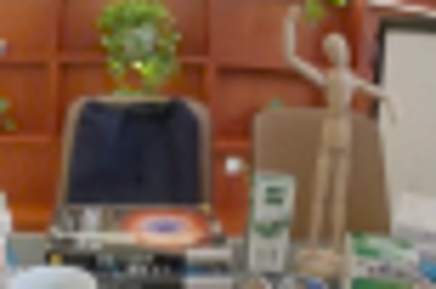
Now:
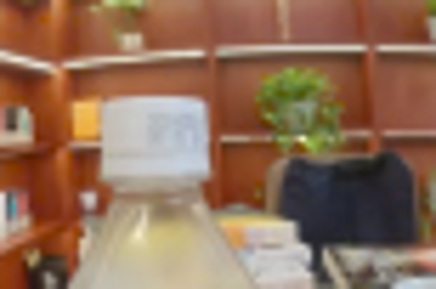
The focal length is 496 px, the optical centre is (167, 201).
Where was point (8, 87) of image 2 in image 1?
out of view
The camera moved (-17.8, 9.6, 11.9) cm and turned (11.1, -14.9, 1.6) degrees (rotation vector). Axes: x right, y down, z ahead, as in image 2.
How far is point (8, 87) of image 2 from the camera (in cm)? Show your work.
In image 1: out of view, so can't triangulate
Estimated depth ≈ 250.9 cm
